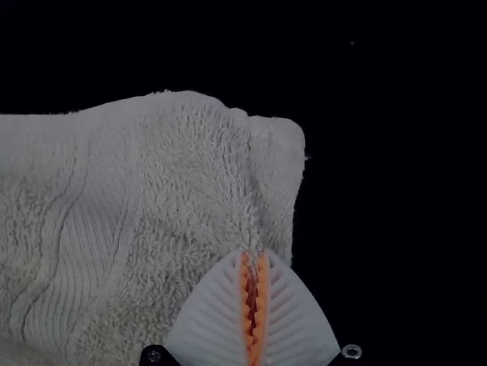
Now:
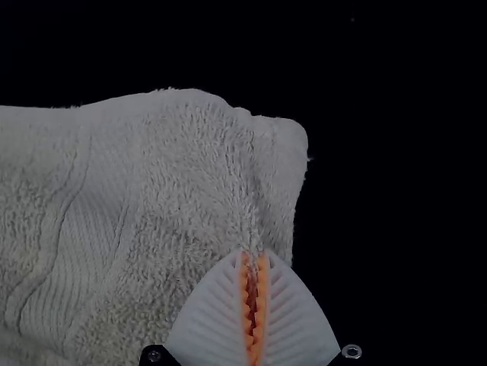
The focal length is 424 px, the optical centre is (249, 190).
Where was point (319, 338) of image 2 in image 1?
on the gripper
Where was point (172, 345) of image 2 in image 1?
on the gripper
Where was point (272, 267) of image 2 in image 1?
moved
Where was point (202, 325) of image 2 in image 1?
moved
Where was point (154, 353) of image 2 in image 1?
on the gripper
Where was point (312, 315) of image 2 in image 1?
on the gripper
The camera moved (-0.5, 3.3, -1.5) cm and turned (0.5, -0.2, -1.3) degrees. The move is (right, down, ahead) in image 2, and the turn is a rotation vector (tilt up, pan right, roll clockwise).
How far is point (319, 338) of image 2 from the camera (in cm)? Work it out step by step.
Same point in image 1: it moves with the camera, so can't triangulate
Estimated depth: about 9.8 cm
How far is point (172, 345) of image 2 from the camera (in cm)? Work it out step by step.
Same point in image 1: it moves with the camera, so can't triangulate
Estimated depth: about 9.8 cm
